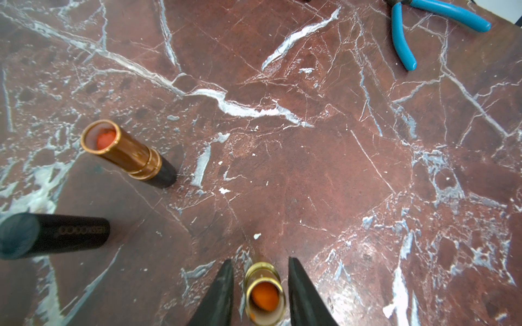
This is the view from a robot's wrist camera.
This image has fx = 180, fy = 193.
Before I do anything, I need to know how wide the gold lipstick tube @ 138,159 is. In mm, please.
16 mm
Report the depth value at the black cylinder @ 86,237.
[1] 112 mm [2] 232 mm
1
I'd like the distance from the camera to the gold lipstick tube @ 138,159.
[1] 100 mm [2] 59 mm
1
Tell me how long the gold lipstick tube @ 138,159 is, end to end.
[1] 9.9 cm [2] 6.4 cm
2
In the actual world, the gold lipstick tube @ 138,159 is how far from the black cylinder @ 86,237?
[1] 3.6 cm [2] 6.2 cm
2
